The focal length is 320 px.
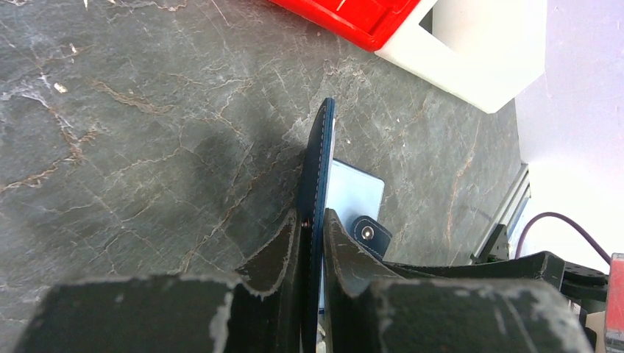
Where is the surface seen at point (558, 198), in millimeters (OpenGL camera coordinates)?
(475, -42, -621)

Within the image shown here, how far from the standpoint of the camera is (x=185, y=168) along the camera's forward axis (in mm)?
149

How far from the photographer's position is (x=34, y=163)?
0.364 ft

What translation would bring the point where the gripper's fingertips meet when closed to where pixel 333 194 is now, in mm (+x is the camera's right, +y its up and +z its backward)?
(13, 7, -60)

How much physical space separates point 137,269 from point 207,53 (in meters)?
0.105

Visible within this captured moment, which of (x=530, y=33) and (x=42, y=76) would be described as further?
(x=530, y=33)

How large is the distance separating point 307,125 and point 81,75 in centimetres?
11.8

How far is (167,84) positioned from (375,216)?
0.162 metres

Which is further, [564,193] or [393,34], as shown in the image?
[564,193]

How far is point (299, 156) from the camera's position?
7.84 inches

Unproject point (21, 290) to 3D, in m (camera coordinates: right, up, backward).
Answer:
(-0.102, -0.039, -0.109)

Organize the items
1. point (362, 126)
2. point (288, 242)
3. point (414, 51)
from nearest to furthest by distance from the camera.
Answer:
point (288, 242)
point (414, 51)
point (362, 126)

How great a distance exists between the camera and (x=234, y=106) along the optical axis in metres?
0.166

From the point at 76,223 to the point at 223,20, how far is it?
0.374ft

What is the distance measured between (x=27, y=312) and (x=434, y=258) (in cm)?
32.4

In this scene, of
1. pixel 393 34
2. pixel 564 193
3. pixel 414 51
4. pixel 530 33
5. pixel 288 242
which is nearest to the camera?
pixel 288 242

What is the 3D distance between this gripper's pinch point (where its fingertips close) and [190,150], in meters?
0.066

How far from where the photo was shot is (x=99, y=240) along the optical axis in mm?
125

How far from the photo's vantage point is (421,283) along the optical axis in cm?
3.4

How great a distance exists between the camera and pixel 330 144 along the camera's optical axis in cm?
12.9

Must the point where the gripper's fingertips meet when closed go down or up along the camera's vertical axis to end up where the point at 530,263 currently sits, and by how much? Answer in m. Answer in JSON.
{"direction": "down", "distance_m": 0.029}

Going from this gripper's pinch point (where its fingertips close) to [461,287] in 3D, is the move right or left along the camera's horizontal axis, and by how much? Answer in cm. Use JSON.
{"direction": "right", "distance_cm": 1.7}

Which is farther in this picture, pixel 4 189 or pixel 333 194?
pixel 333 194

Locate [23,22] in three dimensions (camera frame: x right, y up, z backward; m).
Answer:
(-0.101, 0.053, -0.109)

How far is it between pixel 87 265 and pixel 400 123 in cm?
24.5

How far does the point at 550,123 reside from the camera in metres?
0.571

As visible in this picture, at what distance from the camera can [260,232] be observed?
18.0 centimetres
